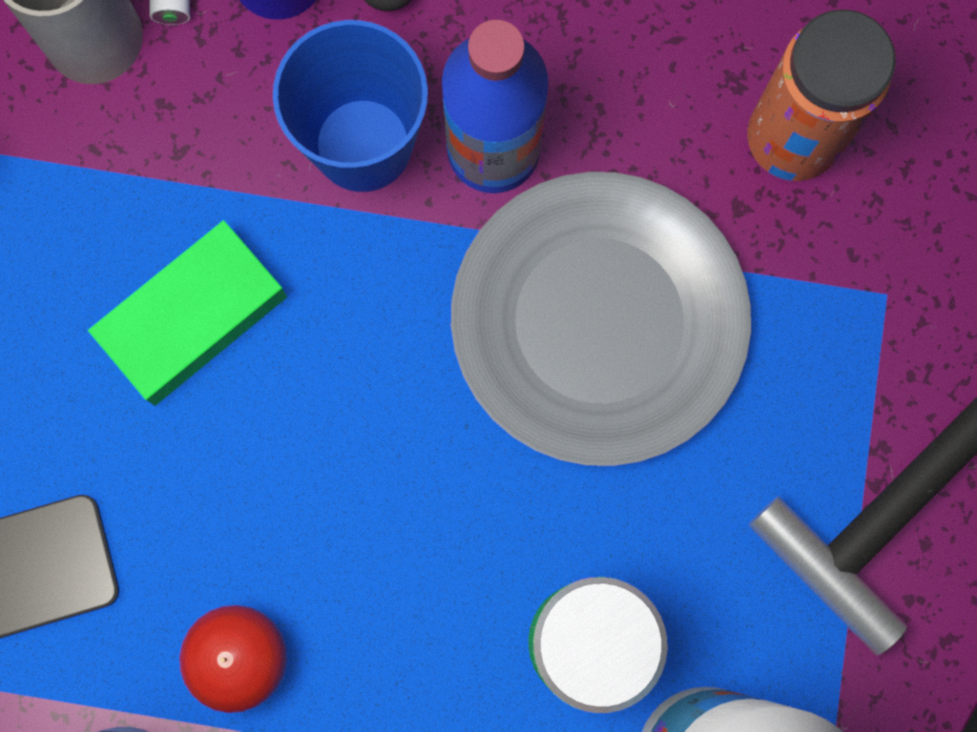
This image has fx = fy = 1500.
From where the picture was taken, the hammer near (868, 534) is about 36.3 inches away.
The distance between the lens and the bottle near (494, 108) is 33.4 inches.
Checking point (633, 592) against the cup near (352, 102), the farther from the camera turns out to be the cup near (352, 102).
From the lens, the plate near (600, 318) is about 38.1 inches away.
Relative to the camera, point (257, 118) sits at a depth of 39.1 inches.
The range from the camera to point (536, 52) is 34.1 inches.
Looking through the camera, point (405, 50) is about 35.5 inches away.
